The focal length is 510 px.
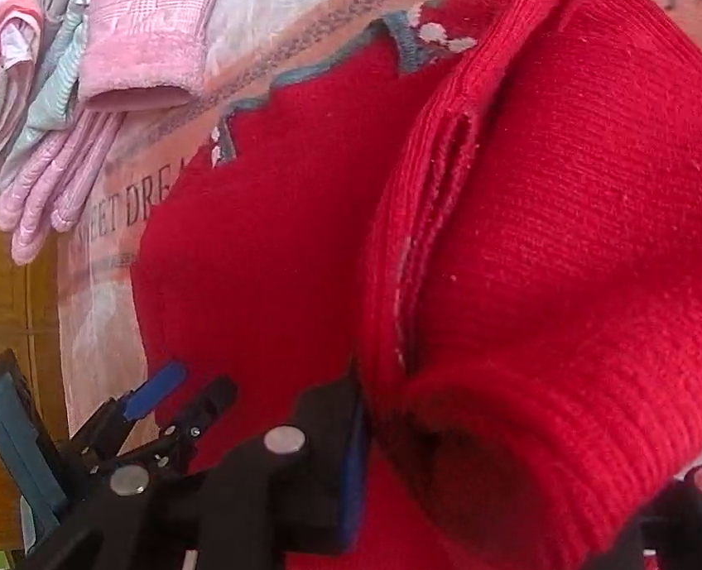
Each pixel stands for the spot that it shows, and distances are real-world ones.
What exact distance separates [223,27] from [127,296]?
279mm

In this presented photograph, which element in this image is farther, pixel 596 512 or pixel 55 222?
pixel 55 222

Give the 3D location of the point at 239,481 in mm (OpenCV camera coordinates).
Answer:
(-19, 32, 78)

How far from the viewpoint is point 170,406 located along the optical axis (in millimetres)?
374

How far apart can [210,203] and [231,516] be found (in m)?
0.285

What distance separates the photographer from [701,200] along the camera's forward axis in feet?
0.289

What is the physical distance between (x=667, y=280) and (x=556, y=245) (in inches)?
0.95

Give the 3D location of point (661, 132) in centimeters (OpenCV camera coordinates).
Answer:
(7.0, -3.4, 9.6)

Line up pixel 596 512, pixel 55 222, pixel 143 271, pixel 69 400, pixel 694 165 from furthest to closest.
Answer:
1. pixel 69 400
2. pixel 55 222
3. pixel 143 271
4. pixel 694 165
5. pixel 596 512

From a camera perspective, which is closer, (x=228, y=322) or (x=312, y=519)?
(x=312, y=519)

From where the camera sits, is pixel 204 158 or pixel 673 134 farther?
pixel 204 158

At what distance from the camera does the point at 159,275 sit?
382 mm

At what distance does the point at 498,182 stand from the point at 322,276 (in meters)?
0.155

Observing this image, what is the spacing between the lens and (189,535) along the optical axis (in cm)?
7.8

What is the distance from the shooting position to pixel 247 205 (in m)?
0.299

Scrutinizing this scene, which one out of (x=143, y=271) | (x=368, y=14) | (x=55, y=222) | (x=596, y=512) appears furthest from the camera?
(x=55, y=222)

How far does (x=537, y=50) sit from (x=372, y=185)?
120 millimetres

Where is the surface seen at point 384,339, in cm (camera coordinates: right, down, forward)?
(0.7, 1.1, 10.3)

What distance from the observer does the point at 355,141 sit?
0.241 meters

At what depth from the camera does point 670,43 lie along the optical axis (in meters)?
0.121

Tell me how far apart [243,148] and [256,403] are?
15.9cm

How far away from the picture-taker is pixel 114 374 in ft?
1.697

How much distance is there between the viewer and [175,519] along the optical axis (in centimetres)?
7.7
